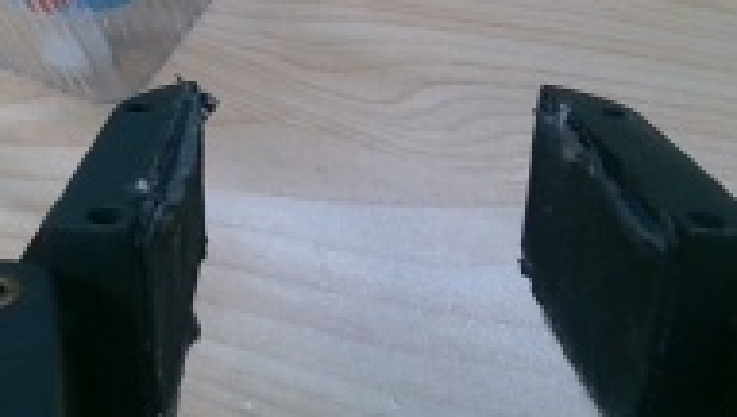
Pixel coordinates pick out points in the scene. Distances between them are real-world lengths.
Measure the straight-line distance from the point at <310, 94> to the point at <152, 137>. The 3D distance between the point at <310, 94> and the point at <152, 137> comes to 144 millimetres.
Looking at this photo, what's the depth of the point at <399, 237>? Along the camera's viewing axis, the point at <399, 237> is 209 millimetres out.
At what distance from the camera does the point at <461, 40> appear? In camera coordinates, the point at <461, 40> has a depth of 239 millimetres.
